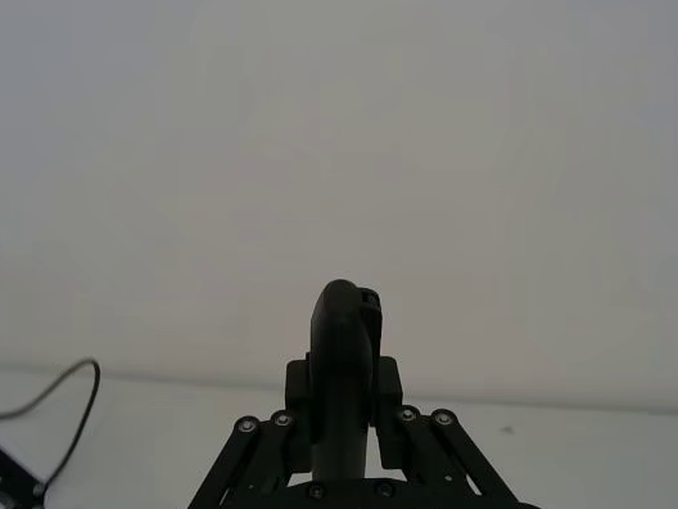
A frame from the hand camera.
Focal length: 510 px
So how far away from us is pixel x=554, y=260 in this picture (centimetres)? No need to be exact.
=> Somewhere near 40 cm.
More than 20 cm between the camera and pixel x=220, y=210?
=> Yes
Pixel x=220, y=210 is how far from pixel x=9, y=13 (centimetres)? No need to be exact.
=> 23 cm
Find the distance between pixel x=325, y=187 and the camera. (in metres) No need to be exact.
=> Estimated at 0.40 m.
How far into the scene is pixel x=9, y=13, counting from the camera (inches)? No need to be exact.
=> It's roughly 16 in from the lens.
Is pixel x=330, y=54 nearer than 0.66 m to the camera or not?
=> Yes
